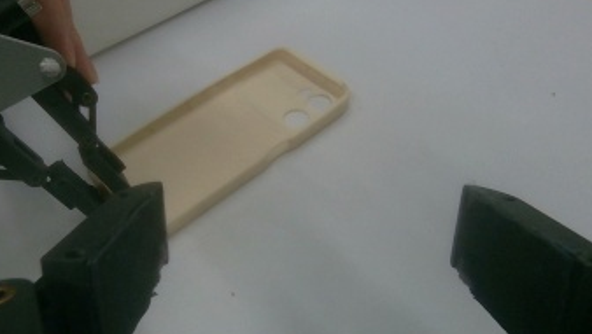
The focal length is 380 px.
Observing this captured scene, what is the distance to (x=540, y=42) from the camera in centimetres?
28.7

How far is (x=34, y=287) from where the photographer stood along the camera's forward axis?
60 mm

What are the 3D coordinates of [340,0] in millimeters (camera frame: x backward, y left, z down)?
(-344, -39, -148)

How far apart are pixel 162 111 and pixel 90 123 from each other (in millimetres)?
79

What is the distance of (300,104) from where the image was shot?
10.43 inches

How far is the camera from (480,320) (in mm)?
172

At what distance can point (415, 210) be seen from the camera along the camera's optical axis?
209 millimetres

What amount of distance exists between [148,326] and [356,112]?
17.8cm

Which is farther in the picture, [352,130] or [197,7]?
[197,7]

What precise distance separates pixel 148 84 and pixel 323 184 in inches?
6.47

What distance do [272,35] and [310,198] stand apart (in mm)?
165

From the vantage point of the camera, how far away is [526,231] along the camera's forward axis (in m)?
0.077

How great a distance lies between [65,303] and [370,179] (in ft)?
0.598

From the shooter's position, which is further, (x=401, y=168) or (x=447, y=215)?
(x=401, y=168)

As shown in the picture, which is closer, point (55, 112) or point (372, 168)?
point (55, 112)

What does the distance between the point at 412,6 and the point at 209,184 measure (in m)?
0.233

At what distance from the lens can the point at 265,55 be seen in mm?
295

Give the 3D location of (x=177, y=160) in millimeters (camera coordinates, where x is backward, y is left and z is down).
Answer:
(-242, 76, -4)

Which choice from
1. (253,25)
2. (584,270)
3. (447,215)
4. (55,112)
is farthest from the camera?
(253,25)

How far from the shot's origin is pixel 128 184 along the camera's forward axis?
0.218m

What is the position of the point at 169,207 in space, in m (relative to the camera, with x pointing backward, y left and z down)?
(-0.220, 0.075, 0.024)

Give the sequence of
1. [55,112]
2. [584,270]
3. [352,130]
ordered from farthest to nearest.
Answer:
1. [352,130]
2. [55,112]
3. [584,270]

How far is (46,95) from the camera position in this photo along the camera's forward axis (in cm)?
17.2
